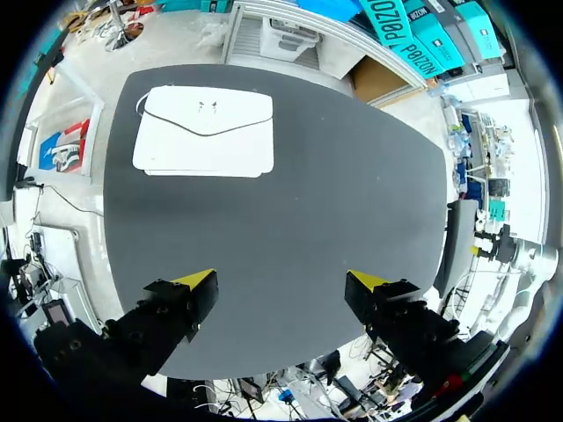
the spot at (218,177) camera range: 28.8 cm
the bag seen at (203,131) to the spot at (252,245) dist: 19.9 cm
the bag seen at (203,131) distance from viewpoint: 21.4 cm
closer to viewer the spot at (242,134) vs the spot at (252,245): the spot at (242,134)
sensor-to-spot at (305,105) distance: 33.6 cm
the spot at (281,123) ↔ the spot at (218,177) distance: 15.2 cm
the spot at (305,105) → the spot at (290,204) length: 20.4 cm
